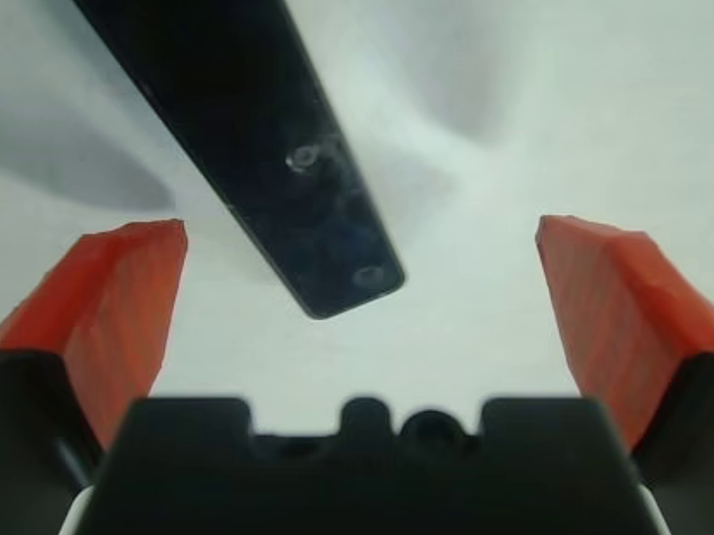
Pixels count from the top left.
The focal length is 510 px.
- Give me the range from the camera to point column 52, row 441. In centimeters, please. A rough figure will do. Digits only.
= 8
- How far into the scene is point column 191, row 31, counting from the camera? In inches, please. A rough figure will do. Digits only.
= 3
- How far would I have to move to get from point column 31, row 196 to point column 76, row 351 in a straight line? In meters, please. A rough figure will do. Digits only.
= 0.06
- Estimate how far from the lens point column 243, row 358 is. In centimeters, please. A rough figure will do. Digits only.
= 16
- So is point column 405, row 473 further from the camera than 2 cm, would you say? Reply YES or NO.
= YES
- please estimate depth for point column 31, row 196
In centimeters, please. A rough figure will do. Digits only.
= 11
